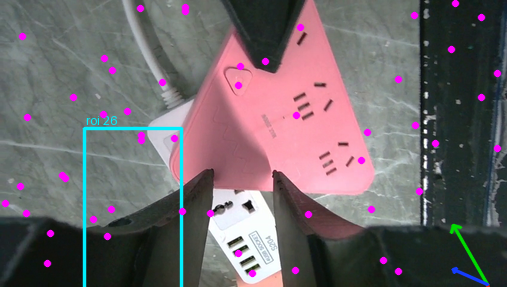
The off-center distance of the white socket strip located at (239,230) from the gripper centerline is 0.4 cm to the left.
